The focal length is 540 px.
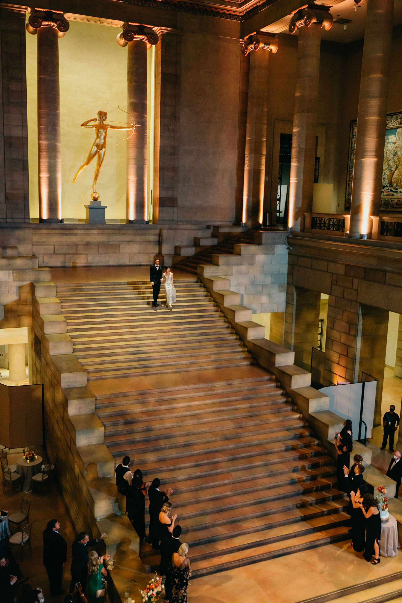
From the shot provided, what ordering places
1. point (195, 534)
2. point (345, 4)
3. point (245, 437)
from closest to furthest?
1. point (195, 534)
2. point (245, 437)
3. point (345, 4)

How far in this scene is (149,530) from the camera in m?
8.94

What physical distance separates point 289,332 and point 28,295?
364 inches

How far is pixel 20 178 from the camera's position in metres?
19.4

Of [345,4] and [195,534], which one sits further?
[345,4]

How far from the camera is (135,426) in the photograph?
11.2 m

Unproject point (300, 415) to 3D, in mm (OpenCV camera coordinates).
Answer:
(2320, 2663, 12477)

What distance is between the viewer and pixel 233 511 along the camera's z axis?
996cm

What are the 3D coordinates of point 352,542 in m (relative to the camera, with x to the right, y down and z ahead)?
(2.74, 4.36, 9.70)

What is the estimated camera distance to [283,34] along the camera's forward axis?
74.8 feet

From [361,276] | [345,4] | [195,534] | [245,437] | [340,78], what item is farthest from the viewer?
[340,78]

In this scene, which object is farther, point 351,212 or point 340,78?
point 340,78

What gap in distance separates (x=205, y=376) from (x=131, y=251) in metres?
9.09

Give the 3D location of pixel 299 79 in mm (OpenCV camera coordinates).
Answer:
(3419, -7681, 18516)

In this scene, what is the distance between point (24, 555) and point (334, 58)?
23.0 metres

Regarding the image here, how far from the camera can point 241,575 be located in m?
8.84

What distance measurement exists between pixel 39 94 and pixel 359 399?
1532cm

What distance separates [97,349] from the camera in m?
13.7

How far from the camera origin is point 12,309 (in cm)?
1598

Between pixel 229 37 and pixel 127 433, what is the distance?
57.6 feet

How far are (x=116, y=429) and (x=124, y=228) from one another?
11069 millimetres

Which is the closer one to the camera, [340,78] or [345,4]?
[345,4]

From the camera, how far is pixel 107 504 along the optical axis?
9234 mm
